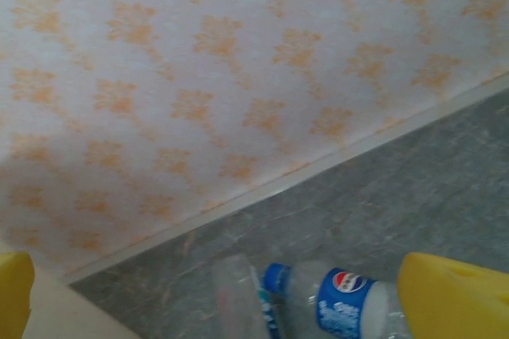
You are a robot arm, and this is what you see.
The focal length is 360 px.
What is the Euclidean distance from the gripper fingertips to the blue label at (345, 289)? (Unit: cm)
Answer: From the fingertips, the distance to the blue label at (345, 289) comes to 26.7 cm.
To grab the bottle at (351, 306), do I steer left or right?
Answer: The lateral correction needed for the bottle at (351, 306) is to the right.
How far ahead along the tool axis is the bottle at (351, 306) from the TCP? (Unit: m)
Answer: Looking down the gripper's axis, the fingertips are behind the bottle at (351, 306) by 0.140 m.
